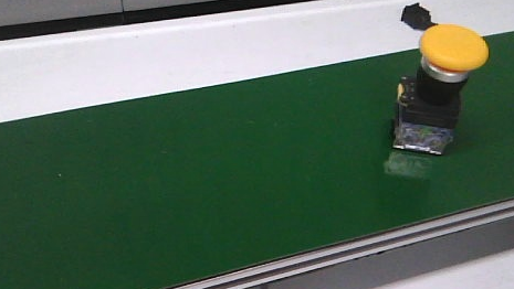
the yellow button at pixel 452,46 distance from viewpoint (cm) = 30.1
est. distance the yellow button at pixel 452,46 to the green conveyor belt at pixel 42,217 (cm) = 24.8
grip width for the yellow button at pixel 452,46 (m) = 0.036
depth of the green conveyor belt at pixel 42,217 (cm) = 30.9
